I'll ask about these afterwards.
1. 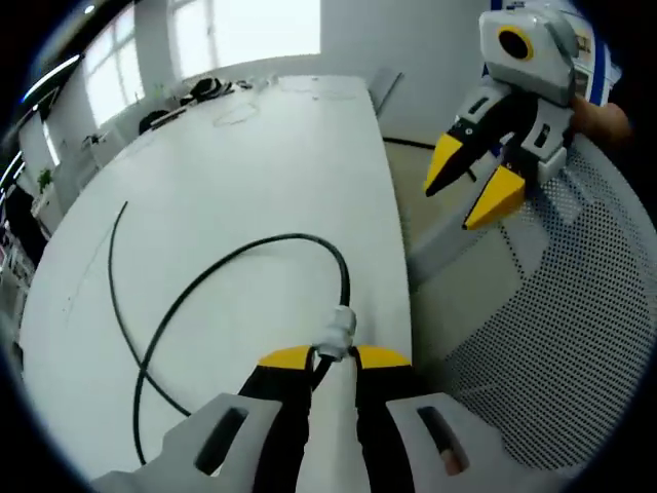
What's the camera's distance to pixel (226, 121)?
It's roughly 57.1 centimeters from the lens.
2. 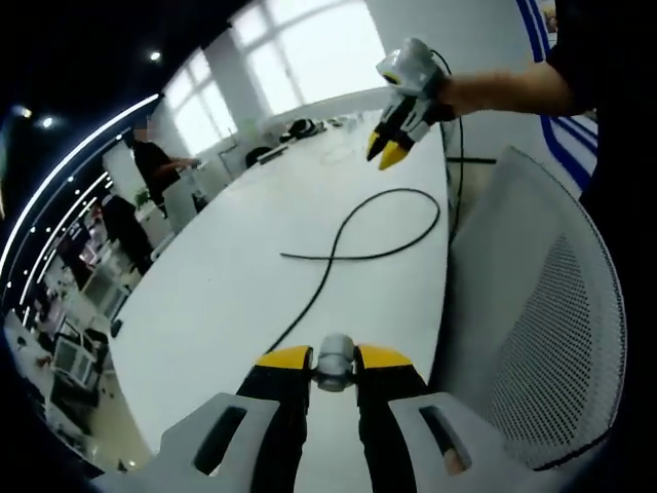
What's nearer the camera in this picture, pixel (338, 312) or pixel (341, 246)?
I'd say pixel (338, 312).
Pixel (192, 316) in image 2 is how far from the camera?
It's 47.0 centimeters away.
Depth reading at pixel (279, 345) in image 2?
Estimated at 35.5 centimeters.
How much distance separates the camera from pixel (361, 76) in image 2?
Maybe 174.2 centimeters.
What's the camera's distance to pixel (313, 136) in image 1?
45.2 centimeters, roughly.
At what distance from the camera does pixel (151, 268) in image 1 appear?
The depth is 22.9 centimeters.
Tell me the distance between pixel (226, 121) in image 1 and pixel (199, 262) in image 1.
Somewhere around 57.6 centimeters.
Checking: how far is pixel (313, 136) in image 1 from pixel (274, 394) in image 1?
Roughly 49.6 centimeters in a straight line.
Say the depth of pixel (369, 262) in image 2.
About 43.3 centimeters.
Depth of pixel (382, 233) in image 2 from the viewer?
It's about 48.1 centimeters away.
